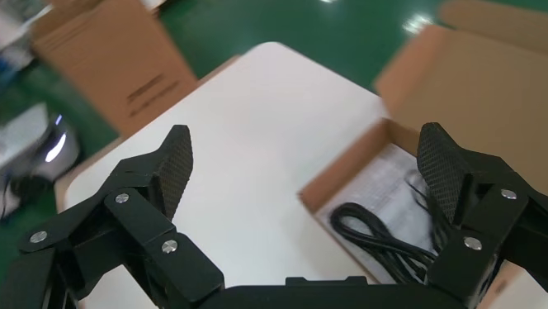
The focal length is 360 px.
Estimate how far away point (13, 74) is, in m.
3.825
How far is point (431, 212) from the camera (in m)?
0.449
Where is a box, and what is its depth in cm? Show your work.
Position in the image: (101, 40)
Endpoints: (70, 81), (151, 15)
Size in the image = √((151 − 70)² + (81 − 15)²) = 104 px
Real size ≈ 39.3 cm
Depth = focal length × real size ÷ size in the image = 360 × 39.3 ÷ 104 = 136.0 cm
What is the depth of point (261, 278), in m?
0.496
